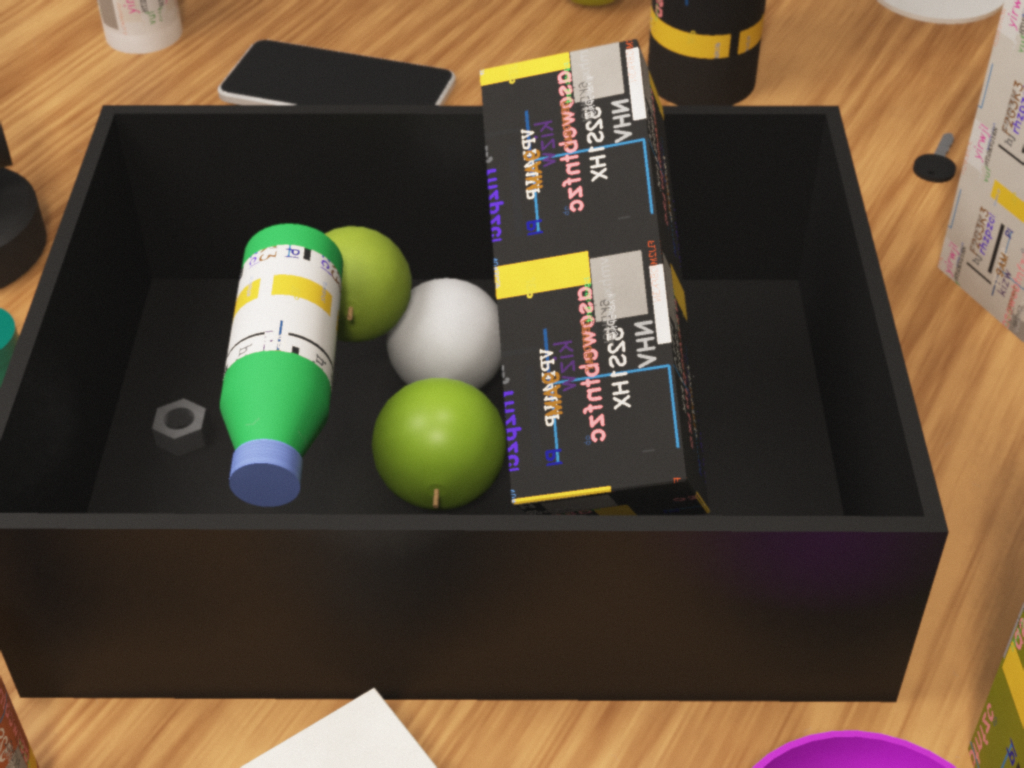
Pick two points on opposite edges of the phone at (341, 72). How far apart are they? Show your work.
Physical size ≈ 15.4 cm
Edge pixels: (230, 72), (452, 72)
Apparent size = 452 - 230 = 222 px
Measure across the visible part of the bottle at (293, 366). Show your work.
Physical size ≈ 4.7 cm
Edge pixels: (227, 359), (332, 371)
Apparent size = √((332 - 227)² + (371 - 359)²) = 106 px
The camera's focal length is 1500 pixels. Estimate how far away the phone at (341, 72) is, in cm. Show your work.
Depth = focal length · physical size / apparent size = 1500 · 15.4 / 222 = 104.1 cm
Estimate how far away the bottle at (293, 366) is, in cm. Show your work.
Depth = focal length · physical size / apparent size = 1500 · 4.7 / 106 = 66.5 cm
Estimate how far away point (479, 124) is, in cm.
81.2
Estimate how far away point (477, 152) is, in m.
0.825
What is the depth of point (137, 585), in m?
0.626
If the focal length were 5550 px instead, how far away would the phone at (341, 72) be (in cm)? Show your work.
Depth = focal length · physical size / apparent size = 5550 · 15.4 / 222 = 385.0 cm
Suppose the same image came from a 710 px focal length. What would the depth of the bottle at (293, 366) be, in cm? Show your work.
Depth = focal length · physical size / apparent size = 710 · 4.7 / 106 = 31.5 cm
